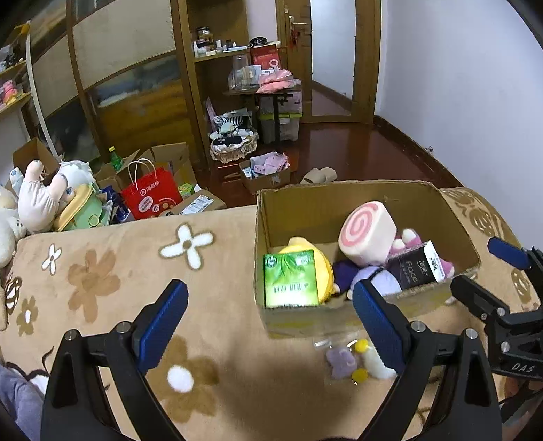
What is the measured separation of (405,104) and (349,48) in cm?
66.7

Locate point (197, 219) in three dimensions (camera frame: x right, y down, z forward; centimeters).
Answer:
(-13.0, -0.2, 36.3)

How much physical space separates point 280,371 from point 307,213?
195 millimetres

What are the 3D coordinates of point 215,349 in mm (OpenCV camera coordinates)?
(-66, 152, 215)

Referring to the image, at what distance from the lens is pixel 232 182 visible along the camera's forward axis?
116.2 cm

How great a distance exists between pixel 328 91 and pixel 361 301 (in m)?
1.977

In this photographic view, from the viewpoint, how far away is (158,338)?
70mm

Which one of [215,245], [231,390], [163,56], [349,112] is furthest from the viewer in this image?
[349,112]

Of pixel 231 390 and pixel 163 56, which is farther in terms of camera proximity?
pixel 163 56

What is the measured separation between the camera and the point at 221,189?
3.709 feet

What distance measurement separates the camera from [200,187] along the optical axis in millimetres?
1156

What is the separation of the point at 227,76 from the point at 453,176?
1580 mm

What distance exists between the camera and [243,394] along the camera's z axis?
176 mm

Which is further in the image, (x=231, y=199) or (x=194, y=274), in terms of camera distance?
(x=231, y=199)

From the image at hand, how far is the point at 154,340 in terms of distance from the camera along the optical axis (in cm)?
6.7

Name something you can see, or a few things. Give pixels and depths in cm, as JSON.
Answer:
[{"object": "pink swirl roll cushion", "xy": [367, 233], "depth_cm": 22.2}, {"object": "tan flower-patterned blanket", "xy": [99, 273], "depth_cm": 29.2}, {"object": "green tissue pack", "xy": [291, 278], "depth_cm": 20.1}]

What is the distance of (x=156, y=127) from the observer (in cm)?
108.2

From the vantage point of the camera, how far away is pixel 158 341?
69mm
